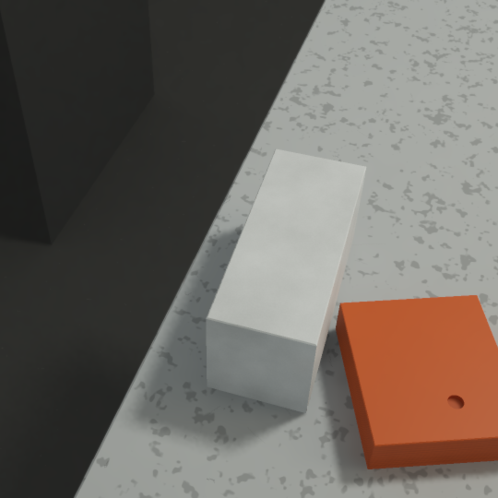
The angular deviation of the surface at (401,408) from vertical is 90 degrees.
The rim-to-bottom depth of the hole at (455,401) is 0.004 m.
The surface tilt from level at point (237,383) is 90 degrees.
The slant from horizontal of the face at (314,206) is 0 degrees.
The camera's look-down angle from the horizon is 47 degrees.
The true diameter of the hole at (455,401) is 0.010 m.
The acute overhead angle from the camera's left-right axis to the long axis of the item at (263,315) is 74 degrees.
